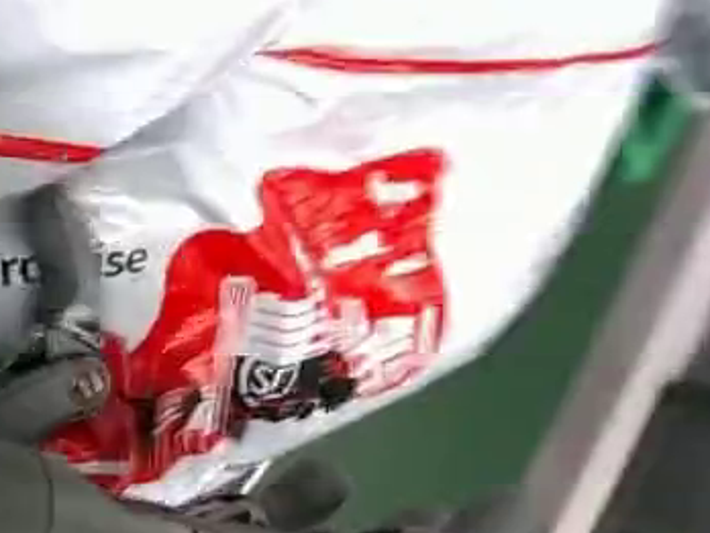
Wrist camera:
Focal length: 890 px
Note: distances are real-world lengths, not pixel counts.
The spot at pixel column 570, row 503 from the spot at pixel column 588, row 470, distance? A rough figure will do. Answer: 12 centimetres
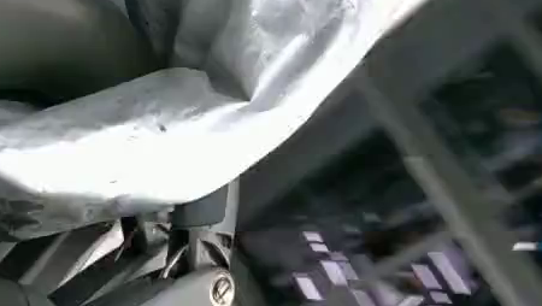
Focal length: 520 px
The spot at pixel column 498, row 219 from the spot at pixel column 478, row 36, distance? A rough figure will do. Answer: 84 centimetres
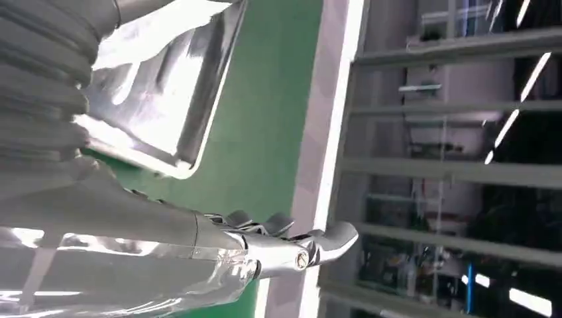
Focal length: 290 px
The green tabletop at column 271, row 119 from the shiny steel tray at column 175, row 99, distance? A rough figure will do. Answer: 32 centimetres
